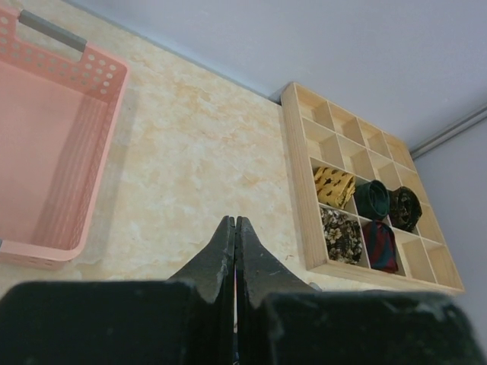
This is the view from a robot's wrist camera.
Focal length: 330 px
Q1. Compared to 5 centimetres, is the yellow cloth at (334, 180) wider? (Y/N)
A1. Y

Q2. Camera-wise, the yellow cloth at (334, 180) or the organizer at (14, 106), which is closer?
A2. the organizer

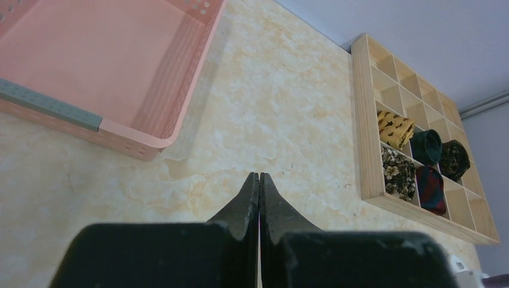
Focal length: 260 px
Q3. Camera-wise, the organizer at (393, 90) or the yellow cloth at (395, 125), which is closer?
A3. the yellow cloth

